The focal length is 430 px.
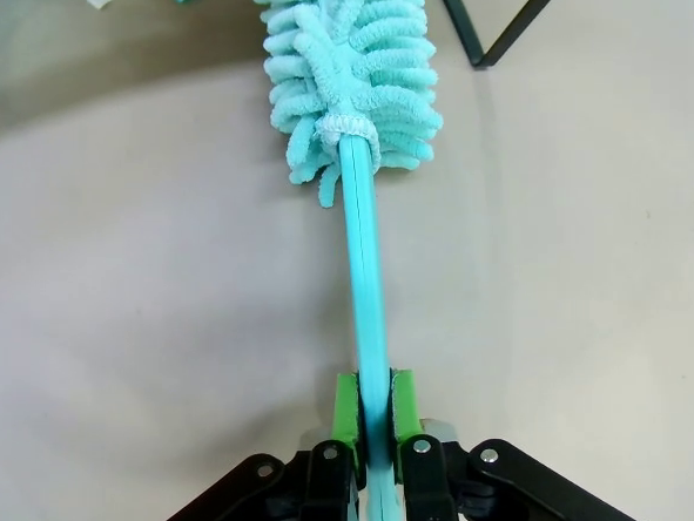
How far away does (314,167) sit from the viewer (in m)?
0.157

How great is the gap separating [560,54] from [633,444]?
0.263 metres

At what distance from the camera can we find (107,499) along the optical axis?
161 millimetres

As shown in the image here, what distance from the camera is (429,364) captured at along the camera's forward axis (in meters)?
0.197

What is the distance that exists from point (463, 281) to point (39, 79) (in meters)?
0.259

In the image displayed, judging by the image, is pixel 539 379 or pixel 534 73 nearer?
pixel 539 379

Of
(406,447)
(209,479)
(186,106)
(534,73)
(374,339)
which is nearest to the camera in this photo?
(406,447)

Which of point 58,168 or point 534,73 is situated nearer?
point 58,168

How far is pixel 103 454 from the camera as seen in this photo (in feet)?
0.538

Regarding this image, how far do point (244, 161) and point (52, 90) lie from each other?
12.4cm

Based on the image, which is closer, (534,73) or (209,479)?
(209,479)

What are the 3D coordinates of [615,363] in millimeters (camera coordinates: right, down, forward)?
(162, 61, 216)

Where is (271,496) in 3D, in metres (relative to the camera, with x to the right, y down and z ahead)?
(-0.018, 0.056, 0.090)

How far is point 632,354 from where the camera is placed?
220 mm

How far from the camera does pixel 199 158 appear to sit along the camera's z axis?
0.191 metres

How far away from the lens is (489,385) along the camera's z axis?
20.0 centimetres

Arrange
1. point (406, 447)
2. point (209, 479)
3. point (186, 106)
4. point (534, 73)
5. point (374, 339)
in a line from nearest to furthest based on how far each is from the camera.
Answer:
point (406, 447), point (374, 339), point (209, 479), point (186, 106), point (534, 73)

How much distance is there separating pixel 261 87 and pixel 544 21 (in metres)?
0.201

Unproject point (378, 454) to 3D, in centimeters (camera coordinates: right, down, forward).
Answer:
(1.0, 6.3, 12.8)

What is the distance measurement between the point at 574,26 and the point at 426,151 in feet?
0.674

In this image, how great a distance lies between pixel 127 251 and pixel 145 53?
0.109 metres

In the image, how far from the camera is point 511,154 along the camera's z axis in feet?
0.721

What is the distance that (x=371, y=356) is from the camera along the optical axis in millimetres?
130
